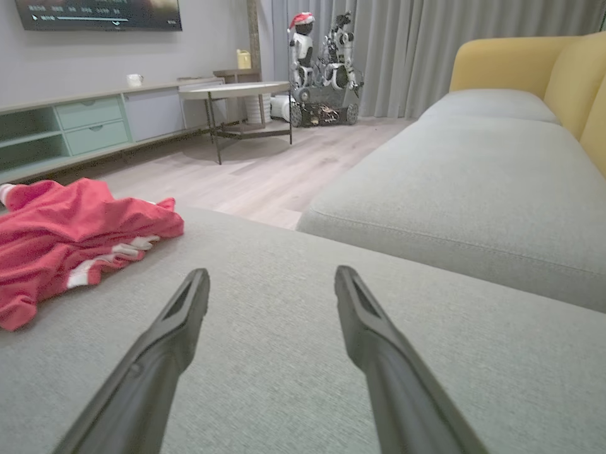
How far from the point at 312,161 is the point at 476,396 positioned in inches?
78.01

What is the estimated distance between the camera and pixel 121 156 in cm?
241.6

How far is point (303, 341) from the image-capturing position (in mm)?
253

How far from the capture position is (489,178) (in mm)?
653

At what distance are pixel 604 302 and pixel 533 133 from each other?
0.75 meters

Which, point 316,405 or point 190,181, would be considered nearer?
point 316,405

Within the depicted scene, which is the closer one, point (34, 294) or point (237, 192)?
point (34, 294)

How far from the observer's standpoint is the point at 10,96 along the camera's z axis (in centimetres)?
168.9

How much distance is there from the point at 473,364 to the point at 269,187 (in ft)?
5.03

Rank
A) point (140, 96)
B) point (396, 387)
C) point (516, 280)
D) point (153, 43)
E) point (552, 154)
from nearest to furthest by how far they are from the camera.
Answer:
point (396, 387)
point (516, 280)
point (552, 154)
point (140, 96)
point (153, 43)

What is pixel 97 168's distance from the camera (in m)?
2.21

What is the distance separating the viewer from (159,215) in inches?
15.09

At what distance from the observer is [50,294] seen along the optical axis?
0.30 m

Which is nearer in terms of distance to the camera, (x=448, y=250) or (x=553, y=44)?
(x=448, y=250)

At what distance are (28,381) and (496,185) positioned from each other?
2.410 feet

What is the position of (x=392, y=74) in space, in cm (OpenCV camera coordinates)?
(90.2, -156.3, 341.8)

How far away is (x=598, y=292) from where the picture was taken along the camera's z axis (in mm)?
434

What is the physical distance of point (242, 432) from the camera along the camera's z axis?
186mm

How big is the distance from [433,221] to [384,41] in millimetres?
3405

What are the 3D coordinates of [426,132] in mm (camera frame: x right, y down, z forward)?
(383, -293, 1045)

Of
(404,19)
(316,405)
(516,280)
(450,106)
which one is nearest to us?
(316,405)

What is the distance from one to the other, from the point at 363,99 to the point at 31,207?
368.2 centimetres

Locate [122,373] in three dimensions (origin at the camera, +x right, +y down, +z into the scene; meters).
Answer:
(-0.039, 0.032, 0.061)
